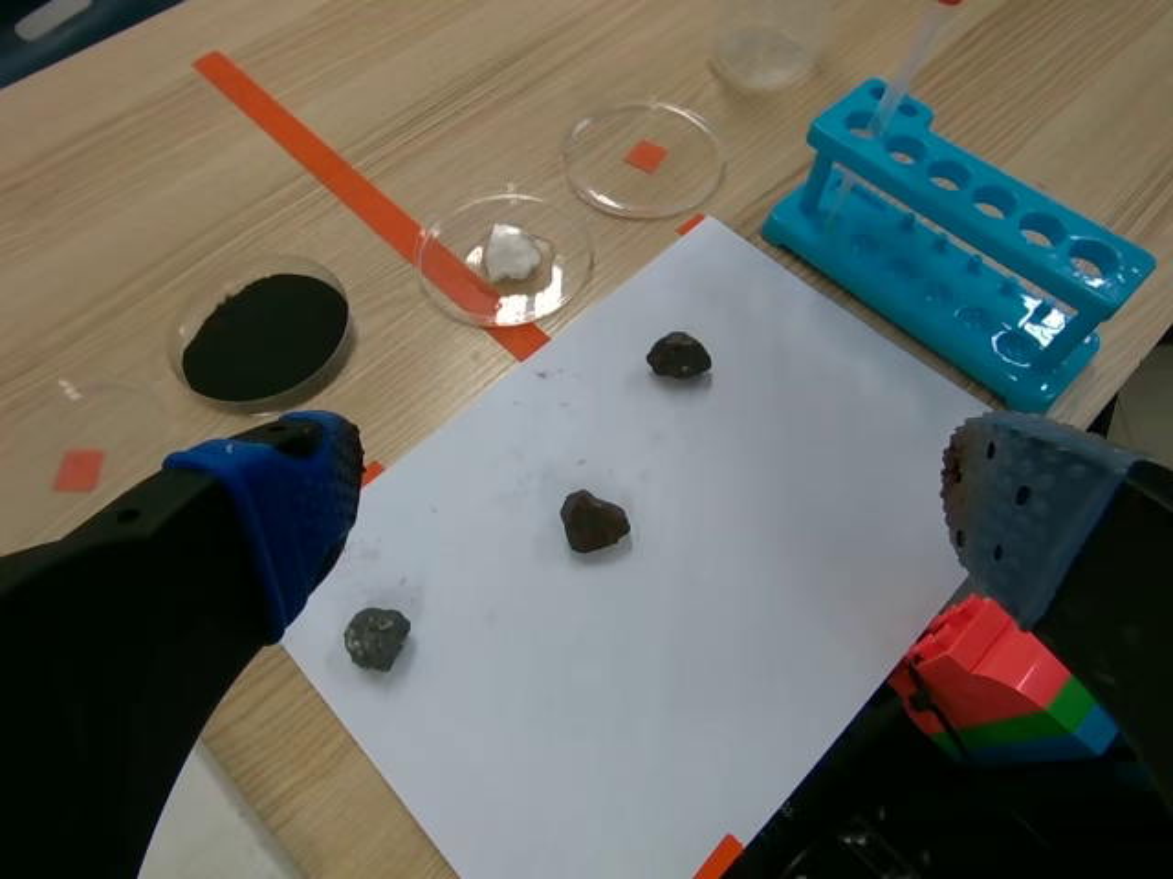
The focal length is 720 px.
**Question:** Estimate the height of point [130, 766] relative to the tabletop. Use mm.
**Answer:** About 213 mm

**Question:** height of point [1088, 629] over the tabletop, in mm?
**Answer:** About 203 mm

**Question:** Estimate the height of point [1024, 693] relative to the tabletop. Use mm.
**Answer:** About 44 mm

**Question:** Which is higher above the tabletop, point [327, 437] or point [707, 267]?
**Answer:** Point [327, 437]

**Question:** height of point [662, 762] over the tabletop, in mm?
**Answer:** About 0 mm

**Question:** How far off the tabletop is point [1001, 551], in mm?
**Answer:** About 193 mm

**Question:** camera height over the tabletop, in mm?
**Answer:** About 288 mm

